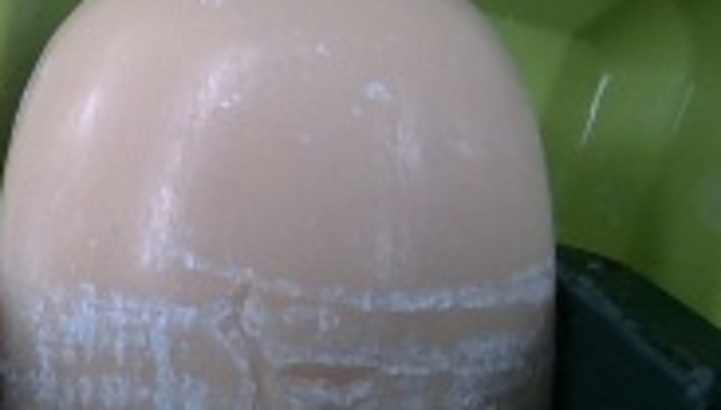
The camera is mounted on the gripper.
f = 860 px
Relative to the camera, the soap bar at <277, 348> sits at a depth of 0.067 meters.
Measured point to point, pixel <100, 376> and the soap bar at <277, 348> are 0.015 meters apart.
Looking through the camera, pixel <100, 376> is about 0.066 meters away.
The z-distance from the camera to pixel <147, 222> is 0.065 meters.
